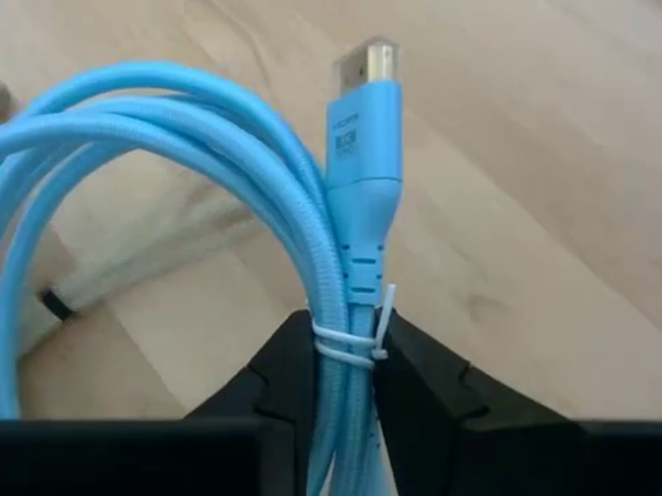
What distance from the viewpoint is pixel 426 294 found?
0.547 feet

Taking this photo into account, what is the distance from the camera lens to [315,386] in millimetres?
90

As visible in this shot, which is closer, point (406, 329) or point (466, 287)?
point (406, 329)

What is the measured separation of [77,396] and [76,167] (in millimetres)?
78

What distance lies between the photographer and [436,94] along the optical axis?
0.200 metres

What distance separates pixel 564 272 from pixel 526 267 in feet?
0.048

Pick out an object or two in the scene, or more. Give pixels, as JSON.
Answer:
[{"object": "thin white tie", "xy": [357, 339]}]

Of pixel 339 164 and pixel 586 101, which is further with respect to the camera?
pixel 586 101

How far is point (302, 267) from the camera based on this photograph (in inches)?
3.83

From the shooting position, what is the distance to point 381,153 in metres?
0.094

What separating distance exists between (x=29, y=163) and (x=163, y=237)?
6.2cm

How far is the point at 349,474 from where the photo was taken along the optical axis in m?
0.092

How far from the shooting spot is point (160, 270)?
16.0 cm

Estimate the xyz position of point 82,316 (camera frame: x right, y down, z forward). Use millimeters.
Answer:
(-89, 24, 152)

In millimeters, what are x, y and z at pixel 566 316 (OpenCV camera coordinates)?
(85, 25, 168)

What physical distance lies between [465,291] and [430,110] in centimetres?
8.1

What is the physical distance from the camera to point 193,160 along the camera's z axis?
9.8 centimetres

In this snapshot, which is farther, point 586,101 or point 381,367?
point 586,101
